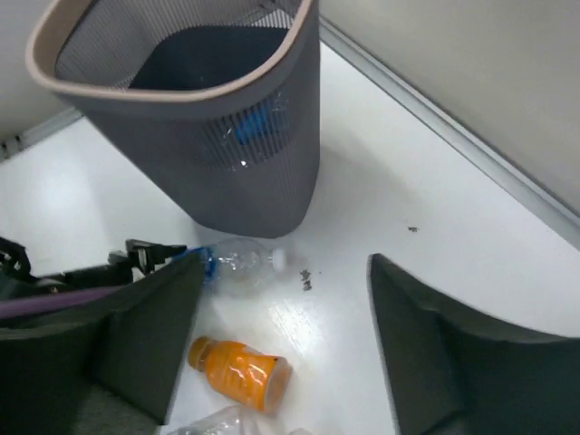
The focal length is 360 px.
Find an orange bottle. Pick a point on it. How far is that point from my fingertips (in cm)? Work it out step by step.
Where the fingertips would meet: at (284, 260), depth ≈ 14.9 cm
Orange bottle: at (252, 378), depth ≈ 38.5 cm
Forward = object depth − fingertip depth = 38.5 − 14.9 = 23.6 cm
Right of the fingertips ≈ -4.4 cm
Down from the fingertips ≈ 15.8 cm
Distance = √(forward² + right² + down²) = √(23.6² + (-4.4)² + 15.8²) = 28.7 cm
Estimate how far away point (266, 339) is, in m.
0.462
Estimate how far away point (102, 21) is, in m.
0.382
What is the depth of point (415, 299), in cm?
9.4
